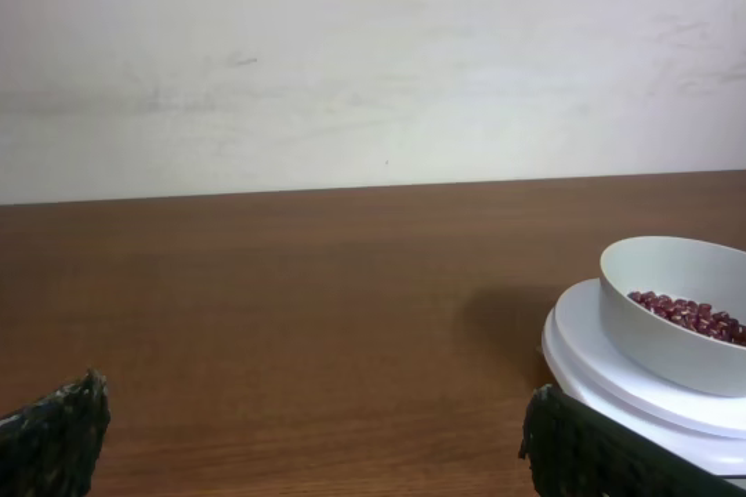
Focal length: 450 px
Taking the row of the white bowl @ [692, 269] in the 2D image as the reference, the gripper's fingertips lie below it.
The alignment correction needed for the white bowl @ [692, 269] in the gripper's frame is 10 inches to the right and 3 inches down.
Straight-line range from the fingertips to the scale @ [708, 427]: 11 inches.
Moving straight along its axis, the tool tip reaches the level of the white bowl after 8 inches.
